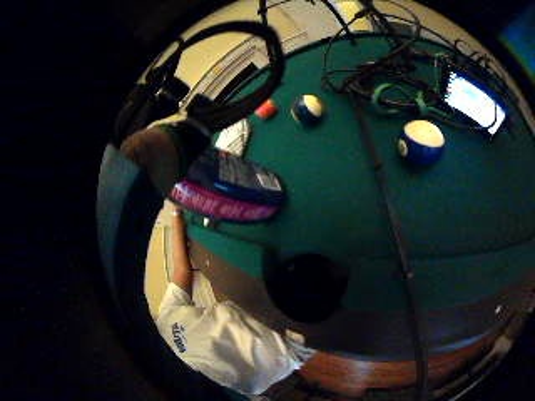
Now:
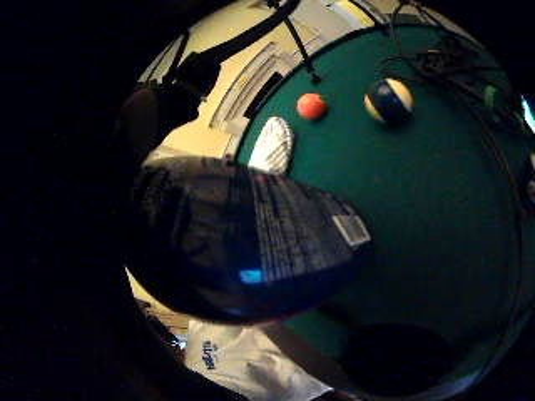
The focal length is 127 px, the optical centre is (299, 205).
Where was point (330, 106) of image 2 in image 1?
[277, 108]
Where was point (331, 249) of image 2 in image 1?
[250, 183]
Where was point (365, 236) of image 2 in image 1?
[277, 187]
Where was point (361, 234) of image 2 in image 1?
[274, 185]
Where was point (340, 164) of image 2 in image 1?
[274, 151]
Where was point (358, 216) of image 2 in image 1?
[278, 179]
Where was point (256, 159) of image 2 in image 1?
[220, 146]
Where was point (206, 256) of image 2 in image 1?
[200, 167]
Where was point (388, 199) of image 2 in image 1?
[295, 169]
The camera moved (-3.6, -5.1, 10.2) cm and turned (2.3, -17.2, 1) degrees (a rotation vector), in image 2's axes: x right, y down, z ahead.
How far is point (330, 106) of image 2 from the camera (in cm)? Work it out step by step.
Same point in image 1: (277, 108)
Lens distortion: too large to triangulate
Estimated depth ~ 23.0 cm
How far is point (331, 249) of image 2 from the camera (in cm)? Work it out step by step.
Same point in image 1: (250, 183)
Lens distortion: small
With the camera's turn undone = (250, 183) rotated by (-2.3, 17.2, -1) degrees = (290, 190)
Shift in y = 190 - 249 = -59 px
Pixels from centre = 190 - 205 = -15 px
Depth = (focal length * move down - pixels from centre * move ahead) / shift = (127 * (-5.1) - (-15) * 10.2) / (-59) = (-647.7 - (-153)) / (-59) = -494.7 / (-59) = 8.4 cm
